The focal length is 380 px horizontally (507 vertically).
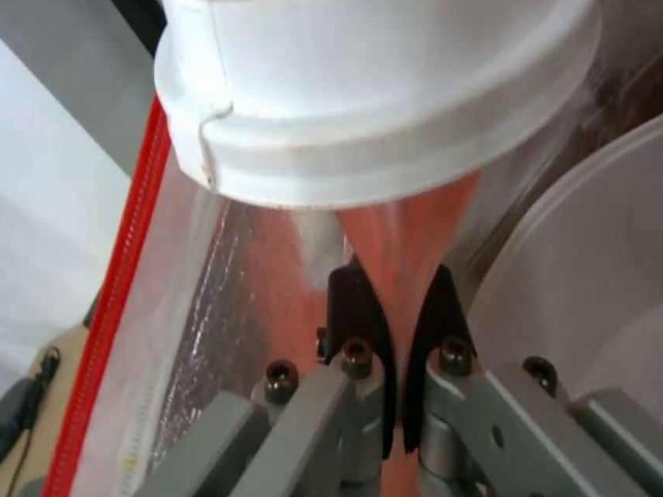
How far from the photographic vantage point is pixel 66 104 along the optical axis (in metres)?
0.574

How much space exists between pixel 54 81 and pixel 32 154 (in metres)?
0.106

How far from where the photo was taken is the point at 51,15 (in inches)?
23.06

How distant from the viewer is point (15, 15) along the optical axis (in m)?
0.542

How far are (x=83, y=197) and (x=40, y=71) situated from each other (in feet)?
0.517

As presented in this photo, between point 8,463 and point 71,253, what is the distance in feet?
1.009

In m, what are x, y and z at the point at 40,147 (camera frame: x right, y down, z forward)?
(-0.446, -0.117, 0.601)

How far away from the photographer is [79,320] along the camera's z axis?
2.732 feet

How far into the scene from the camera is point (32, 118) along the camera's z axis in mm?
576

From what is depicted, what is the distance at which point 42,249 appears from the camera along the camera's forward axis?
724 mm

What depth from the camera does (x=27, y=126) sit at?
1.911 feet

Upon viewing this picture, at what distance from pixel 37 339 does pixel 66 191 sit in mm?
415

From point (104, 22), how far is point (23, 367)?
71.5 centimetres

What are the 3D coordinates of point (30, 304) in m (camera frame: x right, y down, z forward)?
(-0.639, 0.090, 0.825)

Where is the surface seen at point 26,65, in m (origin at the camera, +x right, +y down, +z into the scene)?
(-0.417, -0.188, 0.539)

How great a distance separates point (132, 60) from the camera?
68.9 centimetres

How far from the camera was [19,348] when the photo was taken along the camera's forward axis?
923mm
